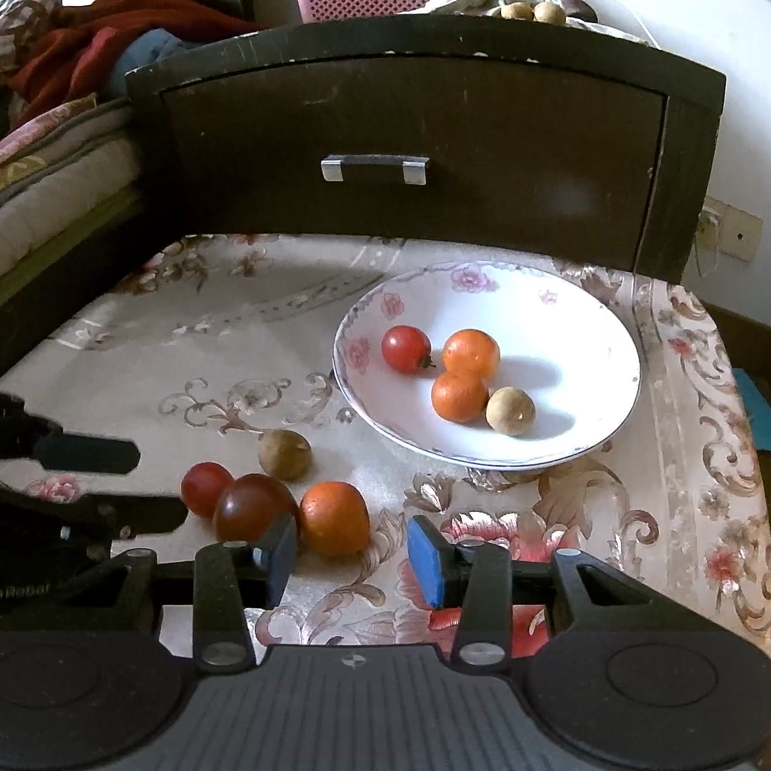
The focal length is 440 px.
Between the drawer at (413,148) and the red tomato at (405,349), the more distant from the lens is the drawer.
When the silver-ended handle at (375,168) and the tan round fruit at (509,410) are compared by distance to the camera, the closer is the tan round fruit.
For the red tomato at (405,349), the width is three centimetres.
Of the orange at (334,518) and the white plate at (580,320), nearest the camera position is the orange.
